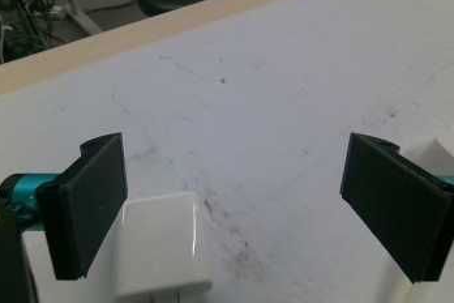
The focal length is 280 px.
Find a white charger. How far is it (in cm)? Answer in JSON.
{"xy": [161, 268], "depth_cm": 13.3}
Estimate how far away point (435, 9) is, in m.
0.37
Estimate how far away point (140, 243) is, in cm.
14.1
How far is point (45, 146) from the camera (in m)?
0.21
